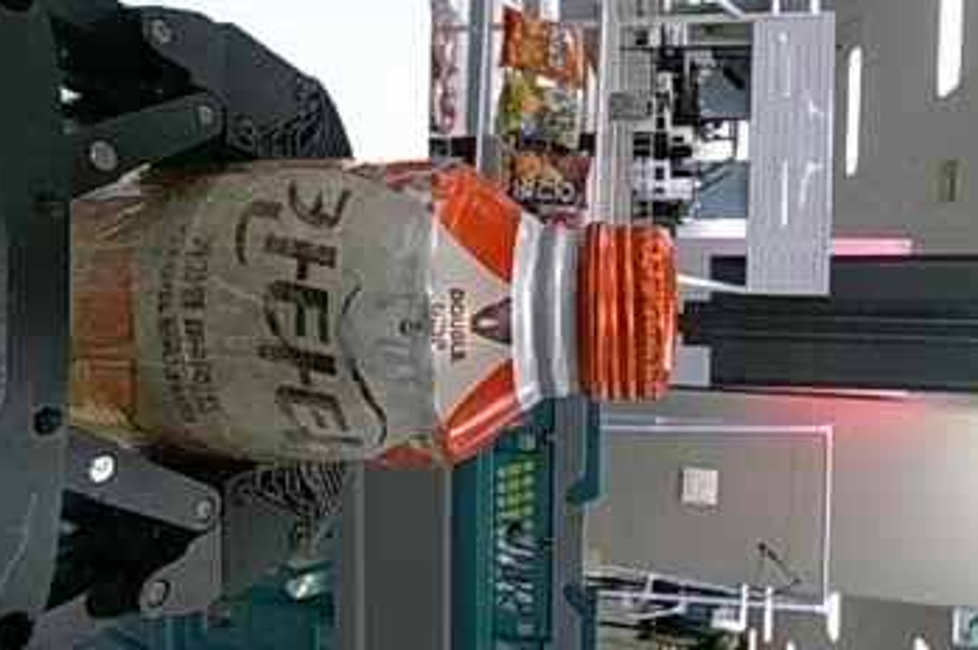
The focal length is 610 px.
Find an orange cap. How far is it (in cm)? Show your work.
Position in the image: (629, 261)
Opposite edges: (627, 228), (627, 399)
Size in pixels = 399 - 228 = 171 px
Physical size ≈ 3.7 cm
Distance = focal length * physical size / size in pixels = 610 * 3.7 / 171 = 13.2 cm
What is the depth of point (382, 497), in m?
0.234
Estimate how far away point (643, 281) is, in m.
0.127
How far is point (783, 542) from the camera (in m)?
2.182
